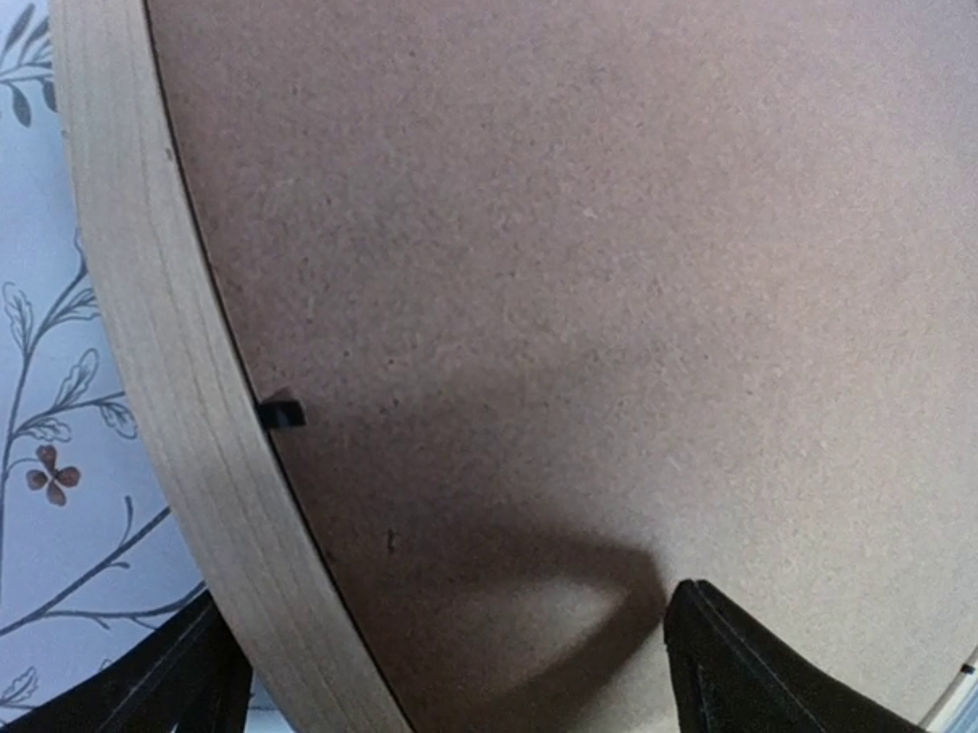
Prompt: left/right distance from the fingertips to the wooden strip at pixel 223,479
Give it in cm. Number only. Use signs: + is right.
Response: -3

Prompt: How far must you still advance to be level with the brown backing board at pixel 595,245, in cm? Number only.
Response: 4

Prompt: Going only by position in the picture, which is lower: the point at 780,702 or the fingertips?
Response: The point at 780,702.

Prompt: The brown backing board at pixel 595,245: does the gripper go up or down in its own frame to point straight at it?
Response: up

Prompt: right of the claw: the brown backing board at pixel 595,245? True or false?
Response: True.

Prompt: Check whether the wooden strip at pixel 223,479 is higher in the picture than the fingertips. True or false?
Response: True.

